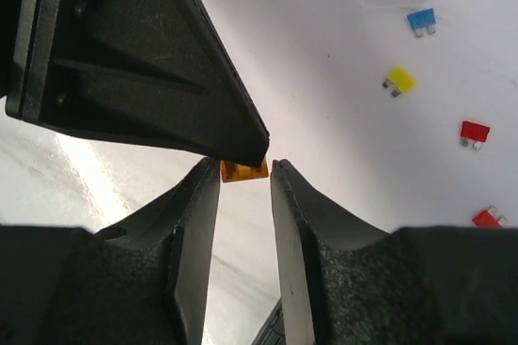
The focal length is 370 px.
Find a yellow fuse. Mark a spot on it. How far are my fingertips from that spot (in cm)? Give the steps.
Where the fingertips would meet: at (237, 166), depth ≈ 14.9 cm
Yellow fuse: at (398, 79), depth ≈ 28.0 cm
Forward = object depth - fingertip depth = 28.0 - 14.9 = 13.1 cm
Right of the fingertips ≈ 11.7 cm
Down from the fingertips ≈ -5.0 cm
Total distance = √(forward² + right² + down²) = √(13.1² + 11.7² + (-5.0)²) = 18.3 cm
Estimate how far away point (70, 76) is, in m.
0.119
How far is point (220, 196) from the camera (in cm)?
27.9
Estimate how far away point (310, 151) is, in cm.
27.9
